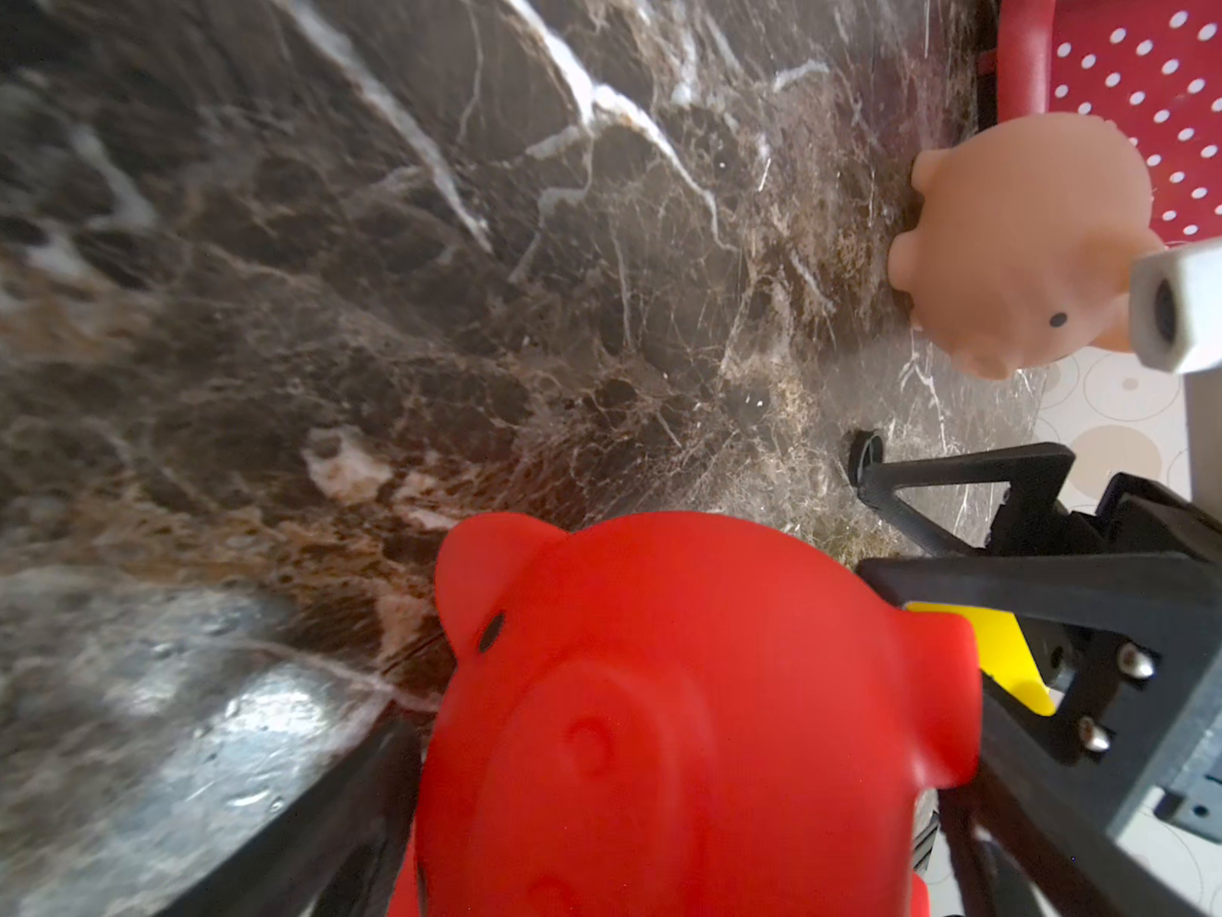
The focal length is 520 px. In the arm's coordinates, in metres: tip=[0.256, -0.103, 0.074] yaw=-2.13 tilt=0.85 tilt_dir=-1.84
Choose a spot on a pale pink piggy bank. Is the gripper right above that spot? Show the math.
Pale pink piggy bank: at (1010, 267)
Going straight down, the gripper lands at: (674, 748)
Offset right in the image ≈ 0.230 m
Offset up in the image ≈ 0.092 m
Image right, in the arm's axes = (cos(yaw), sin(yaw)) = (cos(-2.13), sin(-2.13)) = (-0.531, -0.848)
Image up, in the arm's axes = (-sin(yaw), cos(yaw)) = (0.848, -0.531)
Move = offset right × image right + offset up × image up = 0.230 × (-0.531, -0.848) + 0.092 × (0.848, -0.531) = (-0.044, -0.244) m
New position = tip + move = (0.256, -0.103) + (-0.044, -0.244) = (0.212, -0.347) m
Distance to move = √((-0.044)² + (-0.244)²) = 0.248 m
Lined up (within 0.02 m)? 0.248 ≥ 0.02, so no
